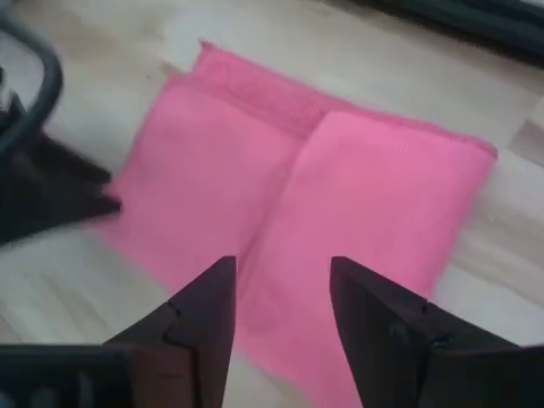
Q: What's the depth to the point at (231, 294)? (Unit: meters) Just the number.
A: 0.088
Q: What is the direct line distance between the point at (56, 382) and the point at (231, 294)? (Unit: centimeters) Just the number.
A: 5.5
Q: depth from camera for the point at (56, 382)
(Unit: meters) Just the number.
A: 0.034
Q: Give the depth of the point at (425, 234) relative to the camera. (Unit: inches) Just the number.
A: 8.1
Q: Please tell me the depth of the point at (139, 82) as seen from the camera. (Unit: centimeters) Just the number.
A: 28.0
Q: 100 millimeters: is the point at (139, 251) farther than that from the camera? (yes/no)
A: yes
